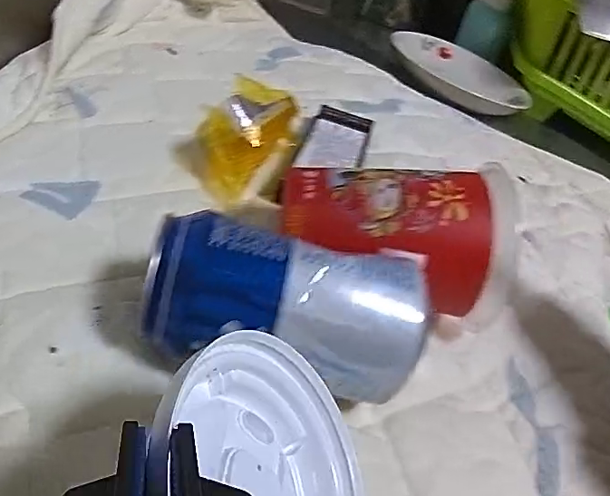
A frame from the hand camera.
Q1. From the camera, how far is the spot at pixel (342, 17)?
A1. 29.8 inches

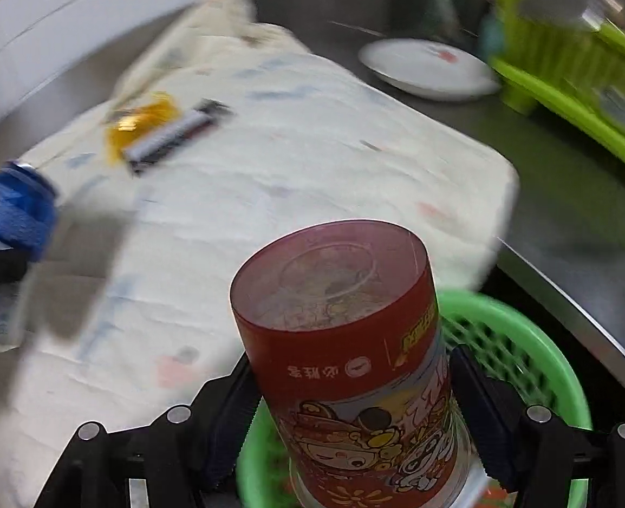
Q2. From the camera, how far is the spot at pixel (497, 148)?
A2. 12.4 inches

